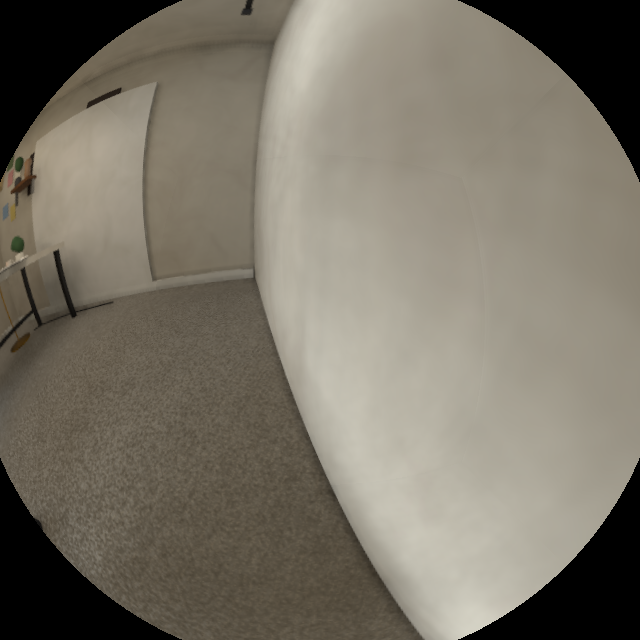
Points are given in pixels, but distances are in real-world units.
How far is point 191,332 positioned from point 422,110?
134.2 centimetres

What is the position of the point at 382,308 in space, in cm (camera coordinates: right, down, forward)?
(6.9, -1.3, 22.4)

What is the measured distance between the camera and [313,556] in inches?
11.58

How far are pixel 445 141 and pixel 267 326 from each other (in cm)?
121.4

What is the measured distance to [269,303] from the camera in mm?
1119

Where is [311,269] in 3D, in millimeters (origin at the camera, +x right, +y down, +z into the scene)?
(-18, -104, 424)

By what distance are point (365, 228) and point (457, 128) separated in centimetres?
15.7

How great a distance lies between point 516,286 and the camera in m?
0.087

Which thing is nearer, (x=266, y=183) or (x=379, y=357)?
(x=379, y=357)

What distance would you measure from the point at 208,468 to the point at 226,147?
215.1cm

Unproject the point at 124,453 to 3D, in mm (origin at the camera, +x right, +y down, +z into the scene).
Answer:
(-712, 486, 410)

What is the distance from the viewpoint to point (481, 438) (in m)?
0.110

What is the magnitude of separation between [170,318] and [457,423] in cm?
157.3

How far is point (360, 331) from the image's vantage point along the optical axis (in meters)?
0.275

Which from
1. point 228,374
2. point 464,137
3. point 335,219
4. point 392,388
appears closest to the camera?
point 464,137

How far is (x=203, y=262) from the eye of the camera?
171.5 centimetres

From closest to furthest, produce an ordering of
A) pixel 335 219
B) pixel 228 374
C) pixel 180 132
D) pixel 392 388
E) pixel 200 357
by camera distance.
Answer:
pixel 392 388, pixel 335 219, pixel 228 374, pixel 200 357, pixel 180 132

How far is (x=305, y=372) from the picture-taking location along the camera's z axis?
573 millimetres

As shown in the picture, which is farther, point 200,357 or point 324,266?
point 200,357

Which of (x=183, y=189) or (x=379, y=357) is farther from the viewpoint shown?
(x=183, y=189)

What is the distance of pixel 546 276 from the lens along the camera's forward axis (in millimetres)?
66

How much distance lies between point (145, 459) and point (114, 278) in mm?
1884

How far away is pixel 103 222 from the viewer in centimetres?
102.4
